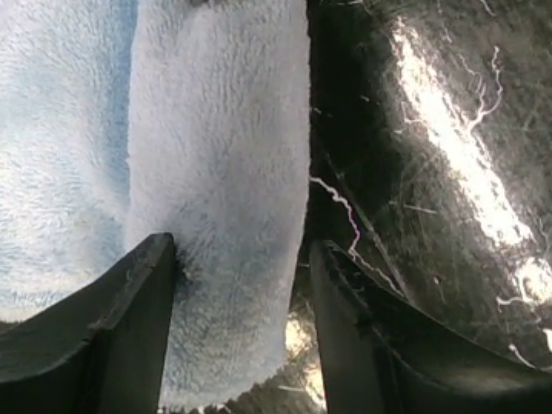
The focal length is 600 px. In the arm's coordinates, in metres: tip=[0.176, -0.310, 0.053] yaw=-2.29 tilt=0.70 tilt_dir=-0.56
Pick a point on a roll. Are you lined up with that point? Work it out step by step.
Roll: at (219, 193)
Where the gripper would land if it went straight down: (244, 255)
Offset right in the image ≈ -0.006 m
Offset up in the image ≈ 0.016 m
Image right, in the arm's axes = (cos(yaw), sin(yaw)) = (cos(-2.29), sin(-2.29)) = (-0.659, -0.752)
Image up, in the arm's axes = (-sin(yaw), cos(yaw)) = (0.752, -0.659)
Move = offset right × image right + offset up × image up = -0.006 × (-0.659, -0.752) + 0.016 × (0.752, -0.659) = (0.016, -0.006) m
Target = tip + move = (0.176, -0.310) + (0.016, -0.006) = (0.192, -0.316) m
Distance to move = √(0.016² + (-0.006)²) = 0.017 m
Lined up (within 0.02 m)? 0.017 < 0.02, so yes
